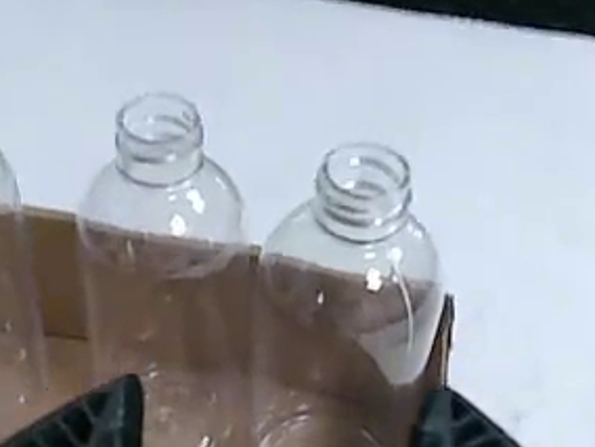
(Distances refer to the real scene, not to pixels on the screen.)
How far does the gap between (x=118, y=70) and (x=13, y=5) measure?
0.07 m

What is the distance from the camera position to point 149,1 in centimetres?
45.3

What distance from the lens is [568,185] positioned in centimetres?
39.0

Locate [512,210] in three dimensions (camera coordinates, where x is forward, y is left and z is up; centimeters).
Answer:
(37.7, -8.3, 0.5)

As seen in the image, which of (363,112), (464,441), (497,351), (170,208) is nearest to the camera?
(464,441)

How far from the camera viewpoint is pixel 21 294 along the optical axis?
23.8cm

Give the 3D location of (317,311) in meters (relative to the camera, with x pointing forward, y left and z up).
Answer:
(0.212, -0.004, -0.020)

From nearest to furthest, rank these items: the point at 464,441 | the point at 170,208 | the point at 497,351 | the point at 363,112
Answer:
the point at 464,441 → the point at 170,208 → the point at 497,351 → the point at 363,112

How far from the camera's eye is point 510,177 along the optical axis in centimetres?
39.2

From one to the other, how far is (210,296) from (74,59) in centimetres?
21.5

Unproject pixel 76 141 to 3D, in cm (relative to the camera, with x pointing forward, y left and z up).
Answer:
(36.2, 8.6, 3.2)

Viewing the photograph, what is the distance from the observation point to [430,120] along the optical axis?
1.365 ft

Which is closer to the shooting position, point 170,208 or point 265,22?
point 170,208

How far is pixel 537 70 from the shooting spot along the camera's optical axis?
1.469ft

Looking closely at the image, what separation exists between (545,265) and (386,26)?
0.16m

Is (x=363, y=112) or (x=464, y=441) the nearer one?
(x=464, y=441)

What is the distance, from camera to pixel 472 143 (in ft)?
1.33

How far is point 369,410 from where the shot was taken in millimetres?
236

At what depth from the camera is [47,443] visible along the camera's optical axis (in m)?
0.11

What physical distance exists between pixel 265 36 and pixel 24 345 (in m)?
0.24

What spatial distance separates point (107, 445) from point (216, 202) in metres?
0.10

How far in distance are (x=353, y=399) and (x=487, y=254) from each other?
14.1 centimetres

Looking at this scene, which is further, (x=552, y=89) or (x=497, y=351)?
(x=552, y=89)
